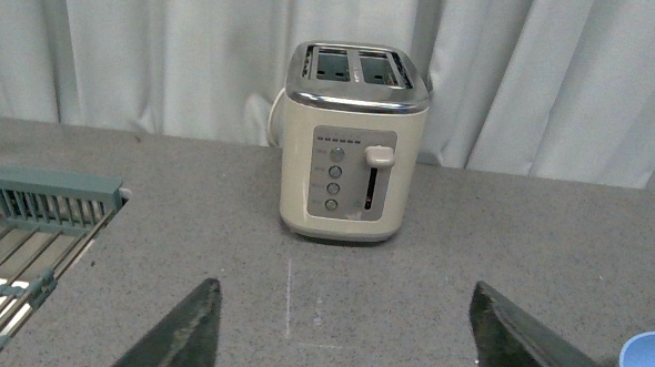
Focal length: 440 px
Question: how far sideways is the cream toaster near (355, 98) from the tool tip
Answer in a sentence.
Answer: Seen from the wrist camera, the cream toaster near (355, 98) is offset from the fingertips by 4.7 cm to the right.

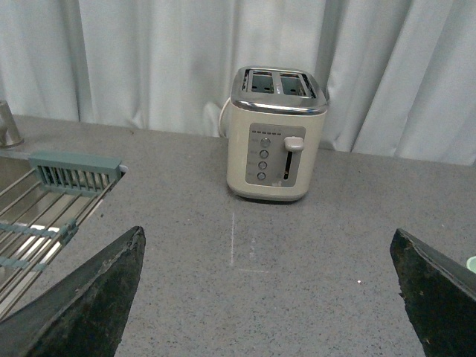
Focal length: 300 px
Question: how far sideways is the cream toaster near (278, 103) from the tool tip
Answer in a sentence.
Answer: Seen from the wrist camera, the cream toaster near (278, 103) is offset from the fingertips by 5.2 cm to the right.

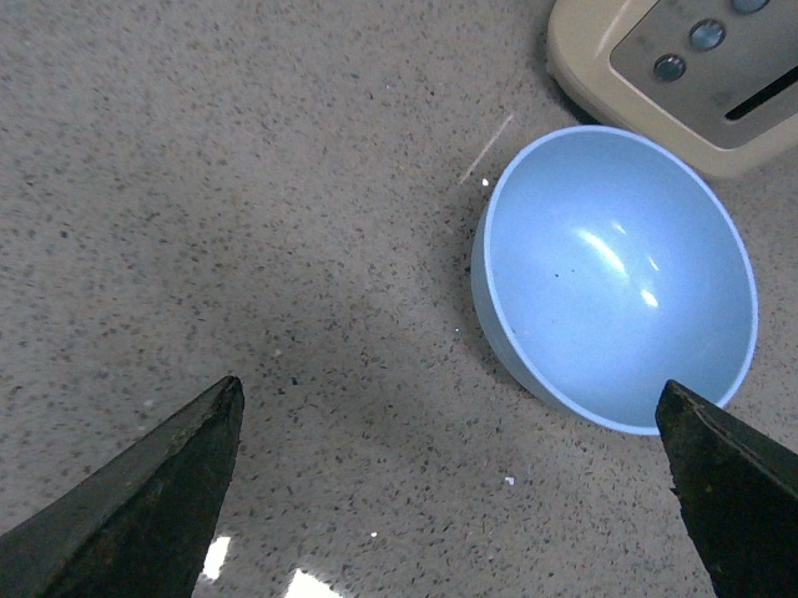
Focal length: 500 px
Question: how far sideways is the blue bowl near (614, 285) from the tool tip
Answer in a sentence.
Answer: Seen from the wrist camera, the blue bowl near (614, 285) is offset from the fingertips by 10.7 cm to the right.

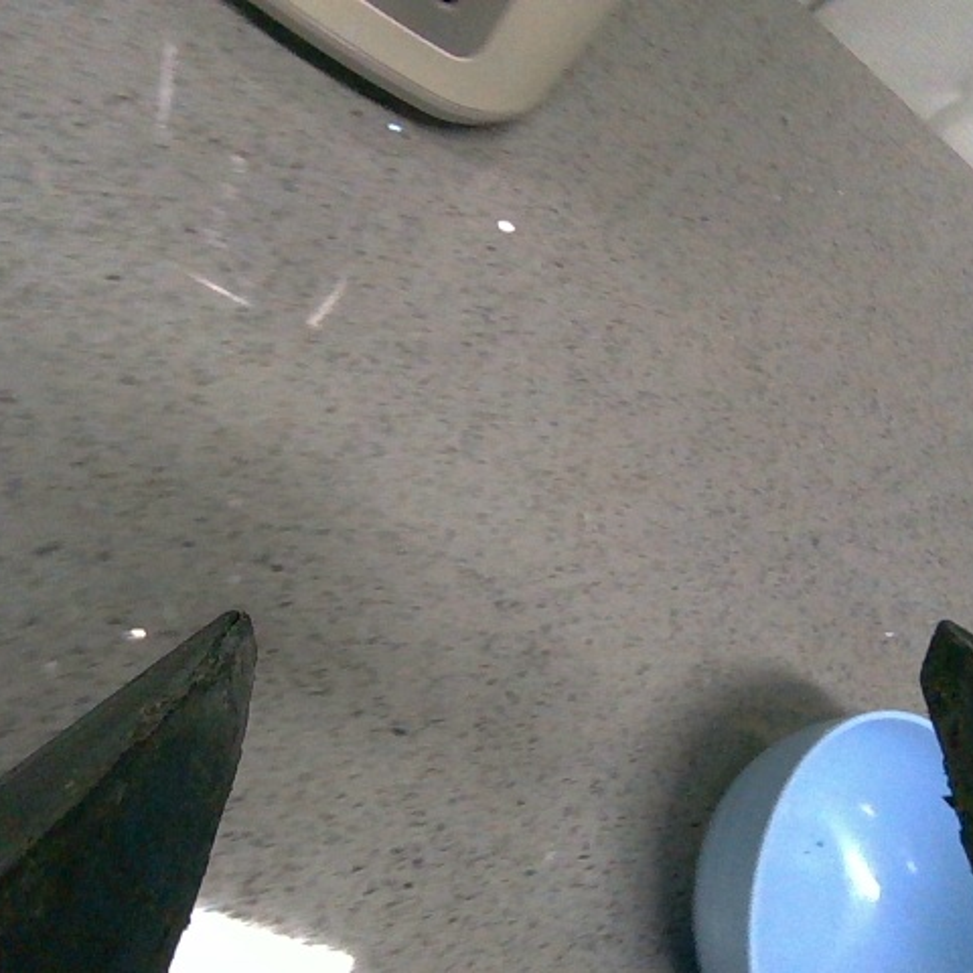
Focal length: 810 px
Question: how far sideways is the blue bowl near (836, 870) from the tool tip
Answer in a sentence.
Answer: Seen from the wrist camera, the blue bowl near (836, 870) is offset from the fingertips by 11.6 cm to the right.

